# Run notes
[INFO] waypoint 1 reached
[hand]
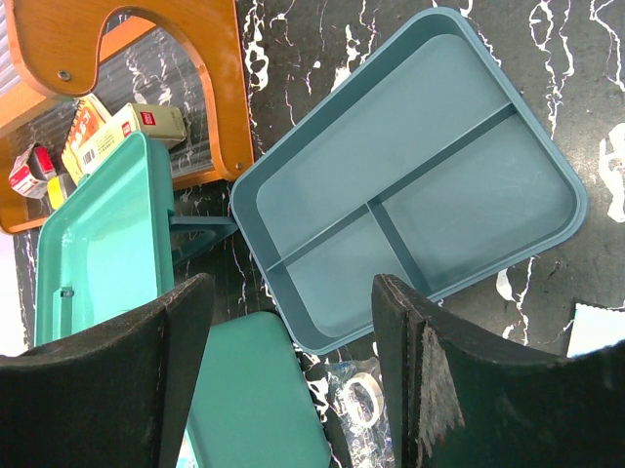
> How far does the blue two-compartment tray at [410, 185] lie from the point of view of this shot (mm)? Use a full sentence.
From where the picture was taken, the blue two-compartment tray at [410, 185] is about 266 mm away.
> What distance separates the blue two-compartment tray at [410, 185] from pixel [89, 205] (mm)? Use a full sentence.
The segment joining the blue two-compartment tray at [410, 185] and pixel [89, 205] has a length of 299 mm.
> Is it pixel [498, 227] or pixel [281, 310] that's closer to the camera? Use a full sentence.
The nearer to the camera, of pixel [498, 227] and pixel [281, 310], is pixel [498, 227].
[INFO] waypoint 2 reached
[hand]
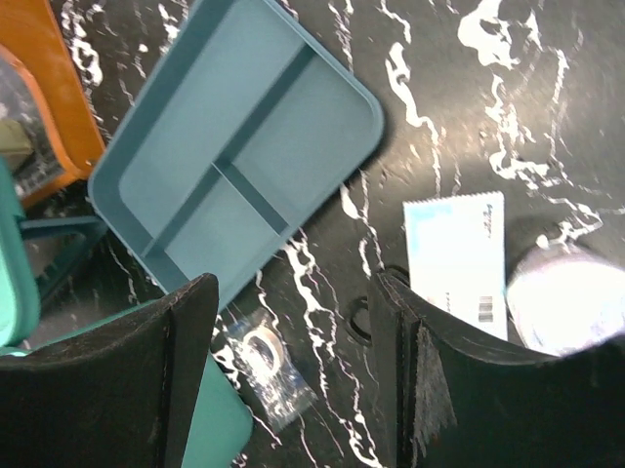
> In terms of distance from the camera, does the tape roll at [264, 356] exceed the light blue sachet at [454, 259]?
yes
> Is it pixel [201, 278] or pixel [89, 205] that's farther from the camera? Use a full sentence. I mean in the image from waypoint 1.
Of pixel [201, 278] and pixel [89, 205], the one farther from the camera is pixel [89, 205].
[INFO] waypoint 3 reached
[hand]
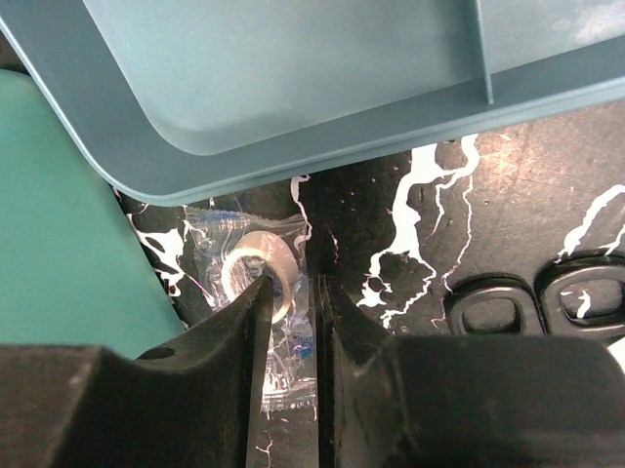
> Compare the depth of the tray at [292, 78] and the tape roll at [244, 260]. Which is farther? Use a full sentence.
In this photo, of the tray at [292, 78] and the tape roll at [244, 260], the more distant one is the tape roll.
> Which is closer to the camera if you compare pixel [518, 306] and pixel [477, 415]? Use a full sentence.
Comparing pixel [518, 306] and pixel [477, 415], the smaller distance from the camera belongs to pixel [477, 415].
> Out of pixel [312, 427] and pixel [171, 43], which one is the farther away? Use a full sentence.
Checking pixel [312, 427] against pixel [171, 43], the farther from the camera turns out to be pixel [312, 427].
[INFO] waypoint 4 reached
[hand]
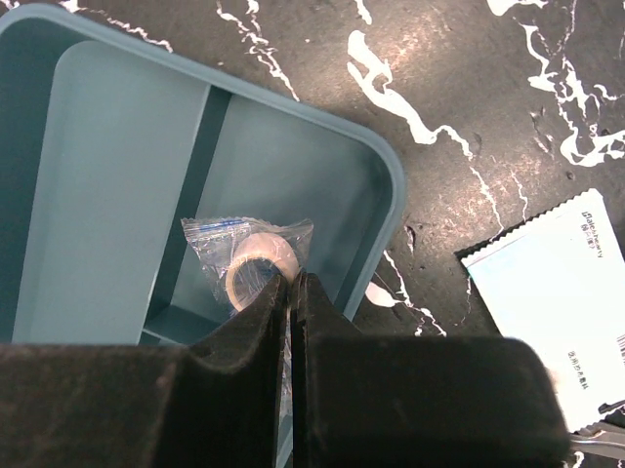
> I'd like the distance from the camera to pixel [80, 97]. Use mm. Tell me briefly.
The z-distance from the camera to pixel [80, 97] is 160 mm.
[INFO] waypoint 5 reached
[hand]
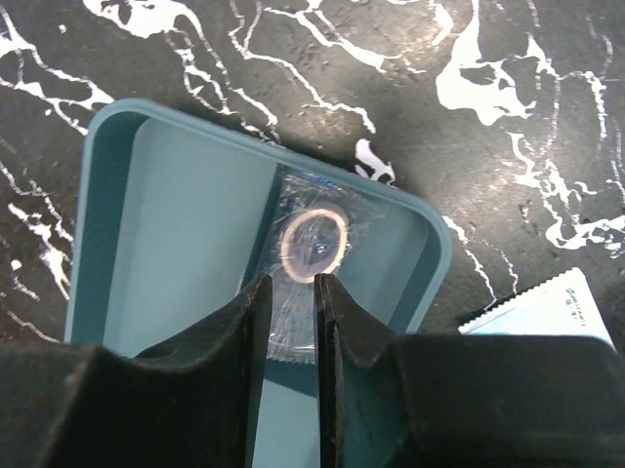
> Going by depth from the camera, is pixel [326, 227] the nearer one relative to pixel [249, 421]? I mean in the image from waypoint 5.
no
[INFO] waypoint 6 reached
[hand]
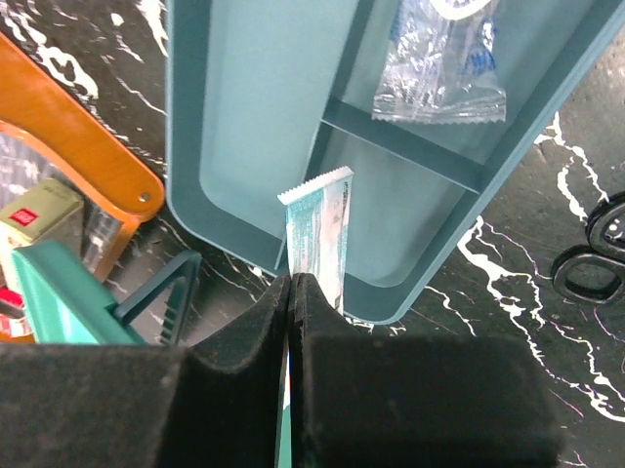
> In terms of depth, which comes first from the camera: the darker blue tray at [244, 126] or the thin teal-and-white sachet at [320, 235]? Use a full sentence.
Between the darker blue tray at [244, 126] and the thin teal-and-white sachet at [320, 235], the one more in the foreground is the thin teal-and-white sachet.
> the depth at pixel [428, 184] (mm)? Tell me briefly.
The camera depth at pixel [428, 184] is 190 mm.
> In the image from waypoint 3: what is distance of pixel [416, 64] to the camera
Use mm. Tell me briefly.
Pixel [416, 64] has a depth from the camera of 101 mm.
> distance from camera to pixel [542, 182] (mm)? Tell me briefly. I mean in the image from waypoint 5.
The camera depth at pixel [542, 182] is 163 mm.
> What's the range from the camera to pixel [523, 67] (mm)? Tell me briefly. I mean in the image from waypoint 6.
The camera sees pixel [523, 67] at a depth of 145 mm.
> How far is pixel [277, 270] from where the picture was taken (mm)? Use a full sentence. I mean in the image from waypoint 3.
As far as I can tell, pixel [277, 270] is 140 mm from the camera.
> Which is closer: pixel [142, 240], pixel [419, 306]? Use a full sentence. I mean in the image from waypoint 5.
Between pixel [419, 306] and pixel [142, 240], the nearer to the camera turns out to be pixel [419, 306].
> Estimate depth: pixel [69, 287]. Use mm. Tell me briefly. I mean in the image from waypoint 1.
Looking through the camera, pixel [69, 287] is about 381 mm away.
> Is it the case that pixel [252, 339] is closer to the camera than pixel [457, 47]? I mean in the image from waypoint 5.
yes
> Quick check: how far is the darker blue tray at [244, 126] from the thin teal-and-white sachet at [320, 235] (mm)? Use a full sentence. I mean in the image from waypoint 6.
The estimated distance from the thin teal-and-white sachet at [320, 235] to the darker blue tray at [244, 126] is 102 mm.
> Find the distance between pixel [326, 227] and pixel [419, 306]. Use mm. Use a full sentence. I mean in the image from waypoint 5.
The actual distance between pixel [326, 227] and pixel [419, 306] is close to 52 mm.
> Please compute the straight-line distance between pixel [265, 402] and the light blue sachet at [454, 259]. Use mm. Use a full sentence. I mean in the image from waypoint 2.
The actual distance between pixel [265, 402] and the light blue sachet at [454, 259] is close to 180 mm.
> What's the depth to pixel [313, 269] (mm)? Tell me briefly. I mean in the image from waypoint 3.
Pixel [313, 269] lies at roughly 151 mm from the camera.
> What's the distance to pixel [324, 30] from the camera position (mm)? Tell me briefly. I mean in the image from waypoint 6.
Pixel [324, 30] is at a depth of 166 mm.
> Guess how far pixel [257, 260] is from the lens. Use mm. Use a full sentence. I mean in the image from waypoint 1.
From where the picture was taken, pixel [257, 260] is about 312 mm away.
